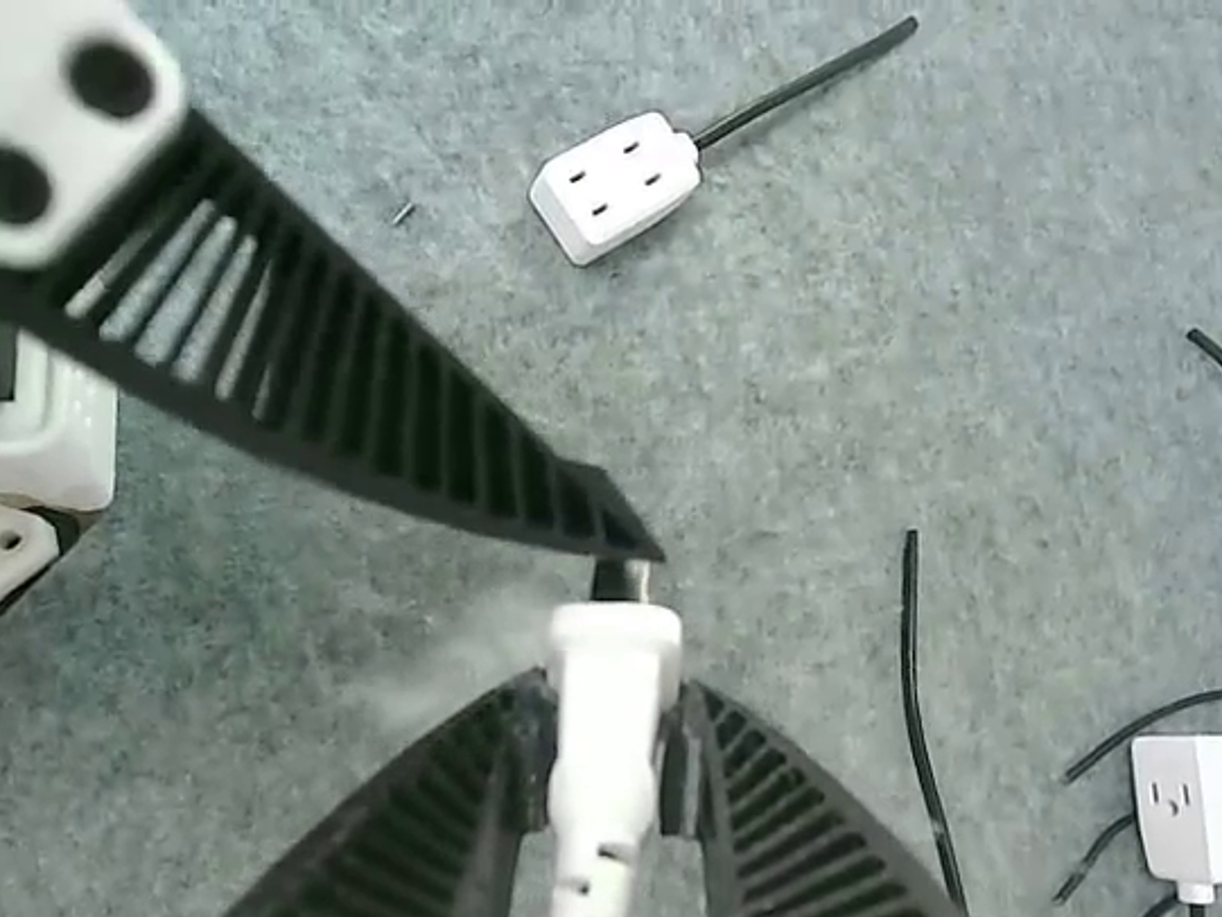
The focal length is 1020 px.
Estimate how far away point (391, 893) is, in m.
0.09
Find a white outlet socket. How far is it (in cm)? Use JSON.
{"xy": [611, 184], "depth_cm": 32.3}
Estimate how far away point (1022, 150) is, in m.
0.42
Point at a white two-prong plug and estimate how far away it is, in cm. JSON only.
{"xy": [611, 766], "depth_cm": 11.8}
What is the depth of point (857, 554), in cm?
35.4
